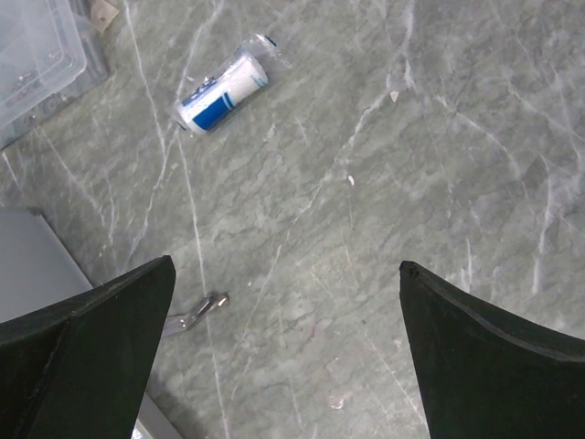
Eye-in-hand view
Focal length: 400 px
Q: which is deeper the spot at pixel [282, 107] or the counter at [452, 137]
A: The spot at pixel [282, 107].
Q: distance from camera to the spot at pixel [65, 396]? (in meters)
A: 0.083 m.
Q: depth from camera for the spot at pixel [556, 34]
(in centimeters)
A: 26.9 cm.
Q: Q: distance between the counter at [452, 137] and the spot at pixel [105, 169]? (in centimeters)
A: 34.2 cm.
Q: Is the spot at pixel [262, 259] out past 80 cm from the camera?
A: No.
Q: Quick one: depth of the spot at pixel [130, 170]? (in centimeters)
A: 40.8 cm.
